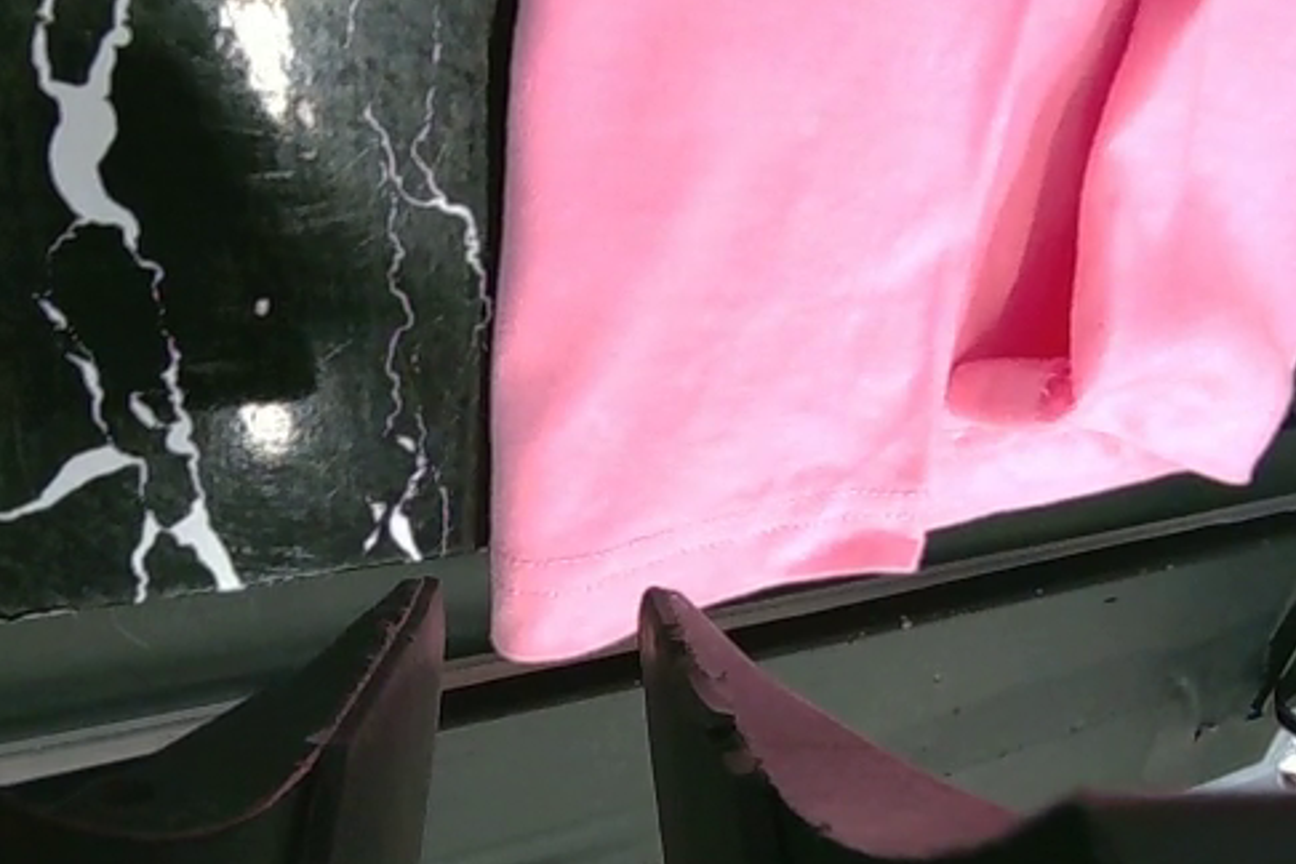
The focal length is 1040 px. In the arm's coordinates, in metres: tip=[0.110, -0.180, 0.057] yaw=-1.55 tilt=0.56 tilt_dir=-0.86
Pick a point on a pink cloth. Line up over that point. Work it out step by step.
Pink cloth: at (942, 161)
Where the gripper would land: (420, 463)
Offset right in the image ≈ 0.103 m
Offset up in the image ≈ 0.049 m
Image right, in the arm's axes = (cos(yaw), sin(yaw)) = (cos(-1.55), sin(-1.55)) = (0.021, -1.000)
Image up, in the arm's axes = (-sin(yaw), cos(yaw)) = (1.000, 0.021)
Move = offset right × image right + offset up × image up = 0.103 × (0.021, -1.000) + 0.049 × (1.000, 0.021) = (0.051, -0.102) m
Target = tip + move = (0.110, -0.180) + (0.051, -0.102) = (0.161, -0.282) m
Length of the move = √(0.051² + (-0.102)²) = 0.114 m
Lined up before moving (within 0.02 m)? 0.114 ≥ 0.02, so no
